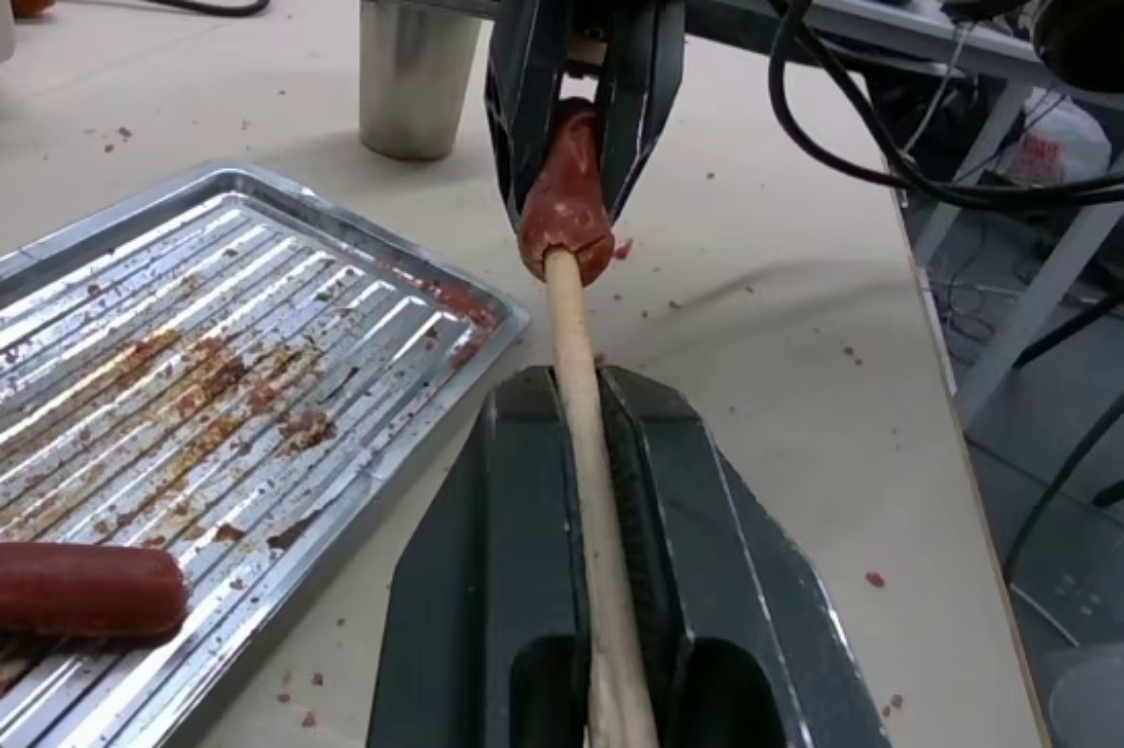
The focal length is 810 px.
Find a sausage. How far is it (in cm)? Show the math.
Location: (50, 588)
Edge pixels: (22, 629), (24, 543)
Span in the image = sqrt((24 - 22)^2 + (629 - 543)^2) = 86 px
Actual span ≈ 1.7 cm
Distance from the camera = focal length * actual span / span in the image = 810 * 1.7 / 86 = 16.0 cm
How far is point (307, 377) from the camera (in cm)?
24.6
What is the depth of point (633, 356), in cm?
28.9
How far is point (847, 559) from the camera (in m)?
0.229
